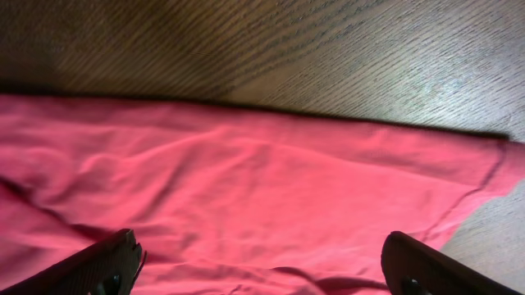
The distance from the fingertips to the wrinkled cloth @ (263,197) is 102 mm.
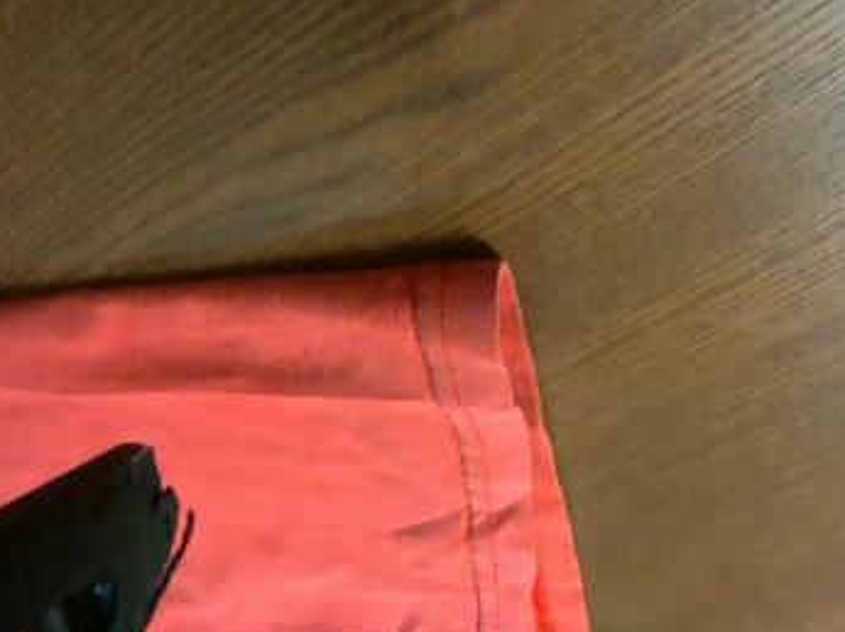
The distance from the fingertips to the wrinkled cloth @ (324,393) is 122 mm.
